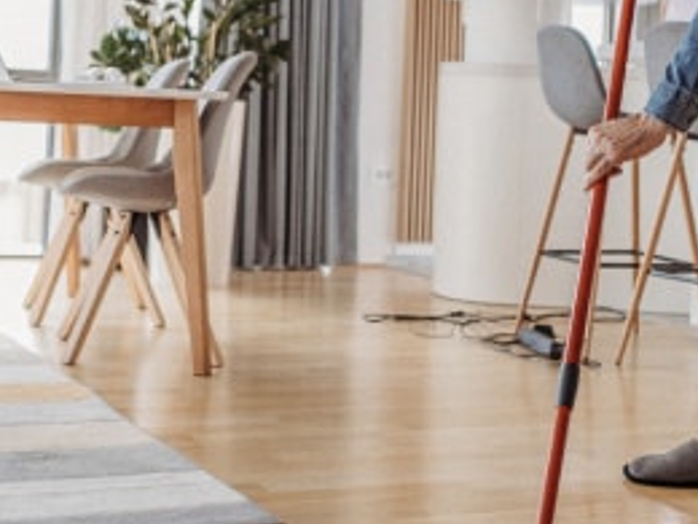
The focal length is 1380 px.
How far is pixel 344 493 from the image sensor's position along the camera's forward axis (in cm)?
239

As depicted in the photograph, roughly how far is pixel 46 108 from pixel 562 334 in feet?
6.48

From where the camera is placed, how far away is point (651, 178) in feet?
16.5

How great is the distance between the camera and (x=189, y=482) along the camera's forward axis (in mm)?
2348

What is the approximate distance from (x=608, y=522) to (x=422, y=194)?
4.69 m

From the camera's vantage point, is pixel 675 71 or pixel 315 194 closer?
pixel 675 71

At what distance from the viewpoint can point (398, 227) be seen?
22.6 ft

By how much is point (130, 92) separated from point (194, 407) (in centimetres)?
80

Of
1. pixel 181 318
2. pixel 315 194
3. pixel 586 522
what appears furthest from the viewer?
pixel 315 194

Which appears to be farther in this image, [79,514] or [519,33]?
[519,33]

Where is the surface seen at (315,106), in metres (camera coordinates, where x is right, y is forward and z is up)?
(-0.16, 6.50, 0.73)

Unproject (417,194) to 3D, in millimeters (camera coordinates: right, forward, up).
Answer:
(333, 6909, 336)

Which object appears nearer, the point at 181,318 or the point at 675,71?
the point at 675,71

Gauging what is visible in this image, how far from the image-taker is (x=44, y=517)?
2083 mm

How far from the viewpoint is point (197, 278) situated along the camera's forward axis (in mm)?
3401

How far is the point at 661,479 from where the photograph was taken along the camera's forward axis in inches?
101

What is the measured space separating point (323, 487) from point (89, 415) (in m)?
0.65

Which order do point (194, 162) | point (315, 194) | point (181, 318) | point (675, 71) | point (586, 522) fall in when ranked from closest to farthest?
point (675, 71)
point (586, 522)
point (194, 162)
point (181, 318)
point (315, 194)

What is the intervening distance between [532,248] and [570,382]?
3513mm

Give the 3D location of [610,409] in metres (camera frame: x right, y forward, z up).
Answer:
(0.59, 3.27, -0.33)

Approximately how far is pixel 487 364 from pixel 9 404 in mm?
1460

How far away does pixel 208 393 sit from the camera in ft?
10.5

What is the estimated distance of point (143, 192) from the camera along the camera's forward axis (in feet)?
11.3
